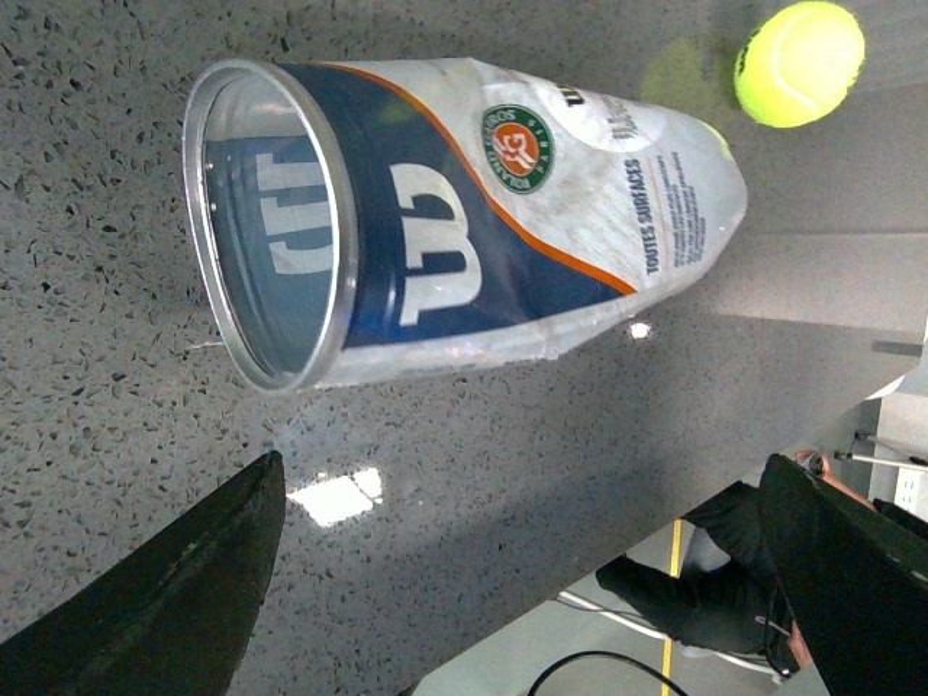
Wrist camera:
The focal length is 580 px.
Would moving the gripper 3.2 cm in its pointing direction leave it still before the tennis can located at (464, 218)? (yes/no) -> yes
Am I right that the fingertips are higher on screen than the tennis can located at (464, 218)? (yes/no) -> no
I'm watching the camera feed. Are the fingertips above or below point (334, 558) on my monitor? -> above
